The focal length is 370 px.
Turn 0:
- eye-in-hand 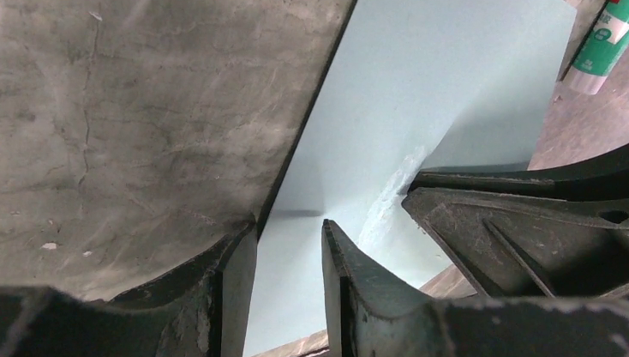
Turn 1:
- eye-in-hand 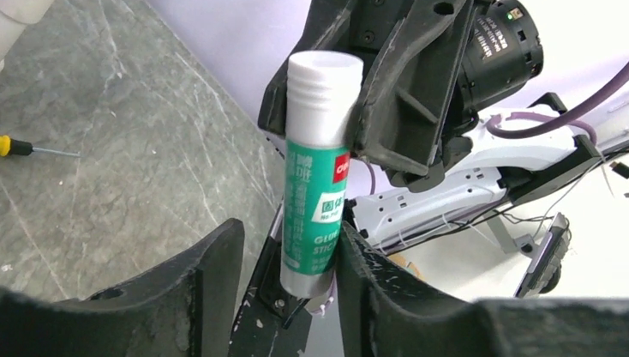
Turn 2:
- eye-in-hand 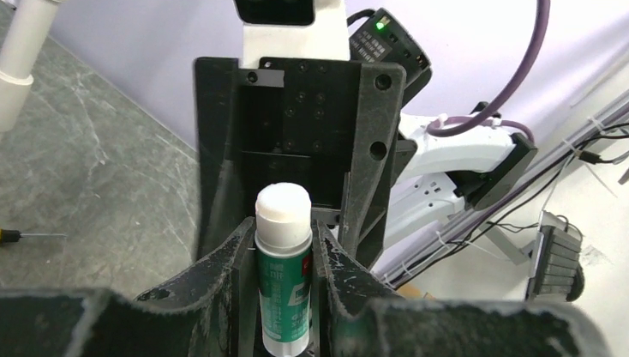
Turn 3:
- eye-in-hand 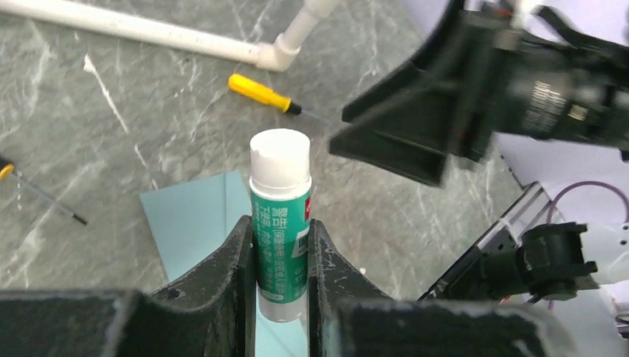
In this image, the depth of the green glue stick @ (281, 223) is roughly 11 cm.
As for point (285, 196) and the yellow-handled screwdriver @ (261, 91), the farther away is the yellow-handled screwdriver @ (261, 91).
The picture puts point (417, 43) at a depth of 73 cm.
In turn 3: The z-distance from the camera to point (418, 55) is 27 cm.
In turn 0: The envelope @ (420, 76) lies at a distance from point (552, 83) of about 11 cm.
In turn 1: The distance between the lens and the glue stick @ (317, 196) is 11 cm.
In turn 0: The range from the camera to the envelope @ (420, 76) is 15 cm.
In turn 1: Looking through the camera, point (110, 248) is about 37 cm away.
